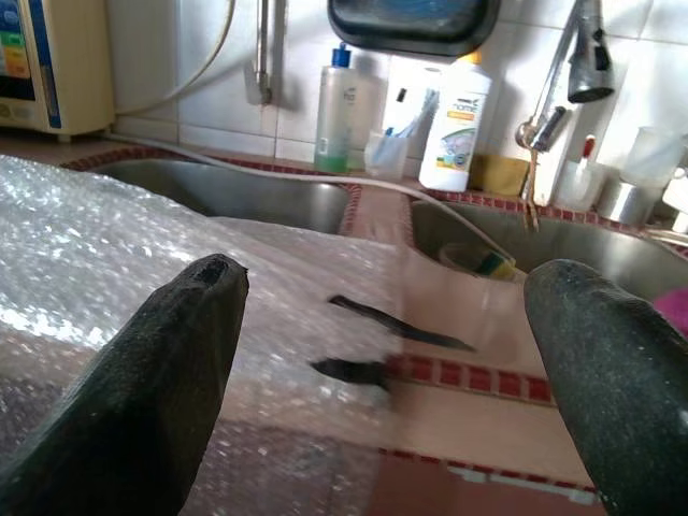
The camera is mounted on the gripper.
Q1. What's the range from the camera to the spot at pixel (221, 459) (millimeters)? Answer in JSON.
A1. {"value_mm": 315}

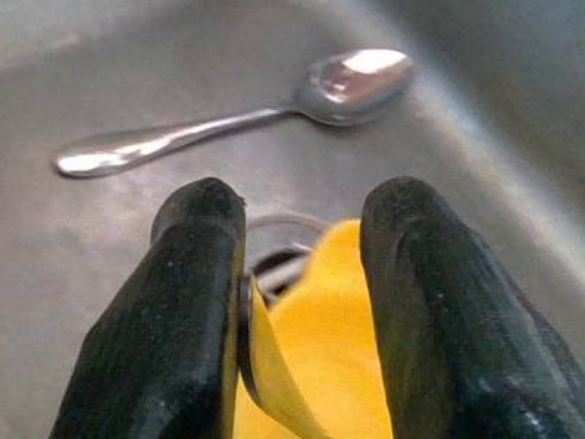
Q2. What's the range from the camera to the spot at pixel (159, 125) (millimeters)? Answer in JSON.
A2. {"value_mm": 277}

